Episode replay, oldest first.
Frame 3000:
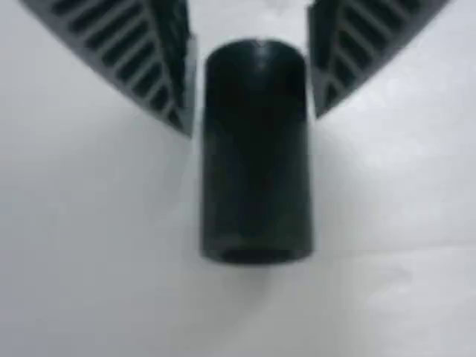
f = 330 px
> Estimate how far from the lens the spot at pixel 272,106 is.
about 10.4 cm
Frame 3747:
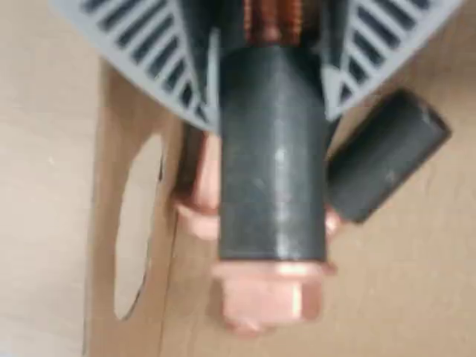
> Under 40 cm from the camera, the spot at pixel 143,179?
yes
